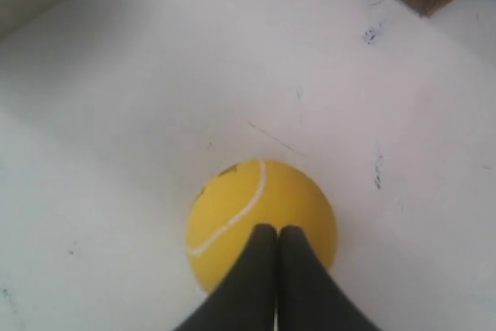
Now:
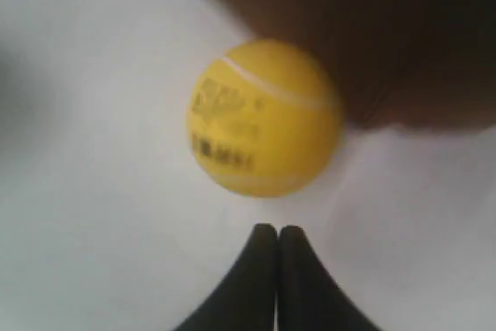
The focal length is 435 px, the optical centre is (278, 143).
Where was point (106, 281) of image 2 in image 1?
[184, 159]
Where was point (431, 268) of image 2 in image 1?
out of view
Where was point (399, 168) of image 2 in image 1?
[464, 50]
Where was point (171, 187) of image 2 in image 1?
[239, 69]
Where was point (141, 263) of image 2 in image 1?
[215, 142]
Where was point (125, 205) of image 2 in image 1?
[197, 87]
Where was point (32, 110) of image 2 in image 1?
out of view
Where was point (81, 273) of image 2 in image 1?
[161, 150]
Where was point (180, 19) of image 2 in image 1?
out of view
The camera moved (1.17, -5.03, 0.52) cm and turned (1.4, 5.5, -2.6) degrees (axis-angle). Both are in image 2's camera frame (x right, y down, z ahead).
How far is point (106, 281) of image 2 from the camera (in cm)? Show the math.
In image 1: (184, 159)
Lens distortion: small
Corrected for the turn = (184, 159) rotated by (-1.4, -5.5, 2.6) degrees = (138, 165)
Disparity in y = 165 − 281 = -116 px
Pixels from centre = 165 − 143 = 22 px
Depth = (focal length × move down − pixels from centre × move ahead) ÷ disparity = (435 × (-5.03) − 22 × 0.52) ÷ (-116) = (-2188.05 − 11.44) ÷ (-116) = -2199.49 ÷ (-116) = 19.0 cm
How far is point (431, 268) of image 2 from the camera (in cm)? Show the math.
In image 1: out of view, so can't triangulate
Estimated depth ≈ 23.3 cm
